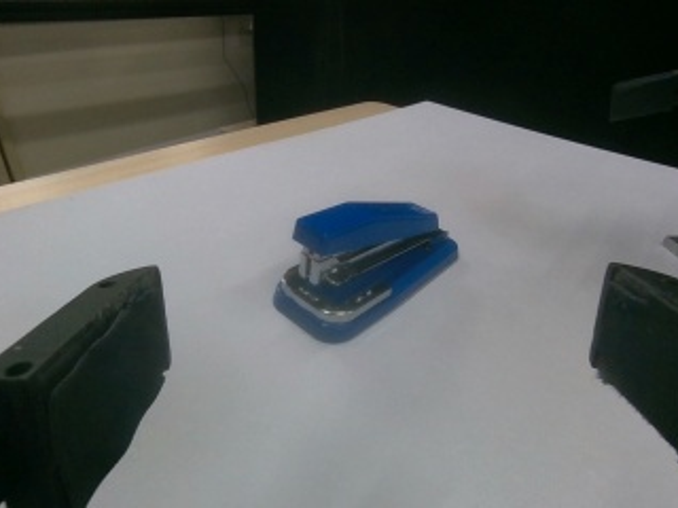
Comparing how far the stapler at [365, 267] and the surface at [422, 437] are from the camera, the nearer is the surface at [422, 437].
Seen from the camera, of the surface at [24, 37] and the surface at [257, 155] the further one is the surface at [24, 37].
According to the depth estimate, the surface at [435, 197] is 41 centimetres from the camera.
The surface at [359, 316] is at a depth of 26 centimetres.
